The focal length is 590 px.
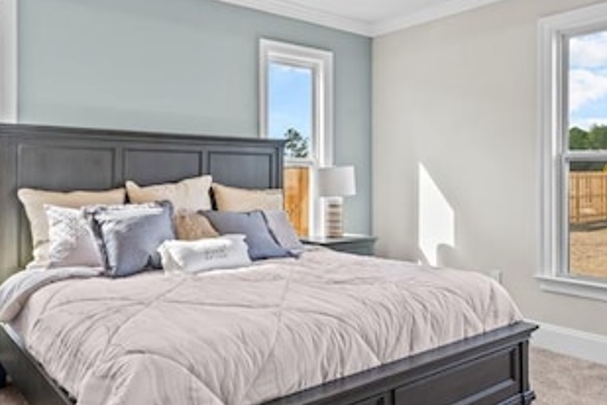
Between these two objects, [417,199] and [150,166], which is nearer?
[150,166]

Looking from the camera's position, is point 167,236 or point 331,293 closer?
point 331,293

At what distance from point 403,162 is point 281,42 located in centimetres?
148

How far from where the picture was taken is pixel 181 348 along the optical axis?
1.78 m

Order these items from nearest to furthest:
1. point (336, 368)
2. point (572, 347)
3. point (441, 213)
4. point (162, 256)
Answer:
point (336, 368)
point (162, 256)
point (572, 347)
point (441, 213)

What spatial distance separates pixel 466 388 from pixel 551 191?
2.08 meters

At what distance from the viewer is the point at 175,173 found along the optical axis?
13.5 feet

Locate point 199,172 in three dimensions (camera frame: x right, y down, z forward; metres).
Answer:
(-0.74, -0.21, 4.21)

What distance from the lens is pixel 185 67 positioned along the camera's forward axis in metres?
4.30

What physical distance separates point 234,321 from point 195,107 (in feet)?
8.74

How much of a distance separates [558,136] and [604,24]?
0.77m

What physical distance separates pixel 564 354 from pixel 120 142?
3.33 m

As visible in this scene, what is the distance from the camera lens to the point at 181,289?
255cm

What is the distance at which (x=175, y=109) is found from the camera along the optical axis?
4255mm

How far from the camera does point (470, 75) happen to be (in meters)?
4.62

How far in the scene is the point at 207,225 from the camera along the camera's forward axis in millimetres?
3616

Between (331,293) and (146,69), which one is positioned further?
(146,69)

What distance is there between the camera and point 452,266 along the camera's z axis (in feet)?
15.7

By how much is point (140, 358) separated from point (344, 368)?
2.54 feet

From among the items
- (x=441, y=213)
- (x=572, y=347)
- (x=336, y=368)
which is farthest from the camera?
(x=441, y=213)

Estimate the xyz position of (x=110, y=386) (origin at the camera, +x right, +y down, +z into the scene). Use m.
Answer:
(-0.55, 0.53, 1.68)

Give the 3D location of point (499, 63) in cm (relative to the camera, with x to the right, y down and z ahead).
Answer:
(148, -103, 440)

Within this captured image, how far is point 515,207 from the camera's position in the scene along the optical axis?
14.1ft
